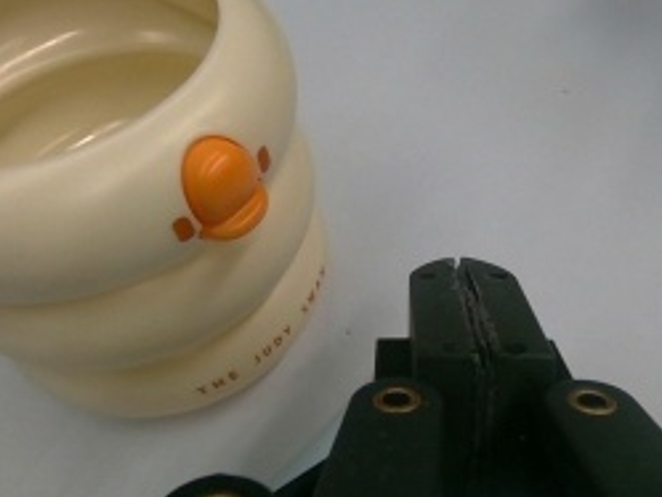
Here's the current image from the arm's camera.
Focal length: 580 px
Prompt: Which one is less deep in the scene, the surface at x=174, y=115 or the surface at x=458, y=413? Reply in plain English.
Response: It looks like the surface at x=458, y=413 is nearer.

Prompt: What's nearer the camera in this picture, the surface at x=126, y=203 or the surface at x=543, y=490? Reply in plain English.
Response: The surface at x=543, y=490 is nearer the lens.

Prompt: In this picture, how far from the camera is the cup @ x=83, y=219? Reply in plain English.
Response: Depth: 11.3 centimeters.

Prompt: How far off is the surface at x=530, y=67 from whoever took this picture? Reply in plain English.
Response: Depth: 26.6 centimeters.

